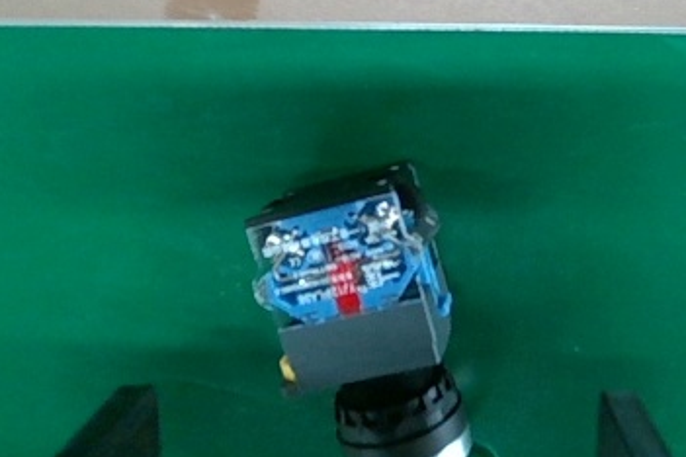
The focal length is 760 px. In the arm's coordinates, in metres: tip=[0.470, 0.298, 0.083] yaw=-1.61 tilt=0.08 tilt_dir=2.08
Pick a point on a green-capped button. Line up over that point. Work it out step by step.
Green-capped button: at (362, 338)
Spot straight below the gripper: (385, 411)
Error right in the image: about -0.003 m
Error up in the image: about 0.021 m
Image right, in the arm's axes = (cos(yaw), sin(yaw)) = (cos(-1.61), sin(-1.61)) = (-0.039, -0.999)
Image up, in the arm's axes = (-sin(yaw), cos(yaw)) = (0.999, -0.039)
Move = error right * image right + error up * image up = -0.003 * (-0.039, -0.999) + 0.021 * (0.999, -0.039) = (0.021, 0.002) m
Goal = tip + move = (0.470, 0.298) + (0.021, 0.002) = (0.491, 0.300) m
Length of the move = sqrt(0.021^2 + 0.002^2) = 0.021 m
Lined up to begin with (within 0.02 m)? 0.021 >= 0.02, so no
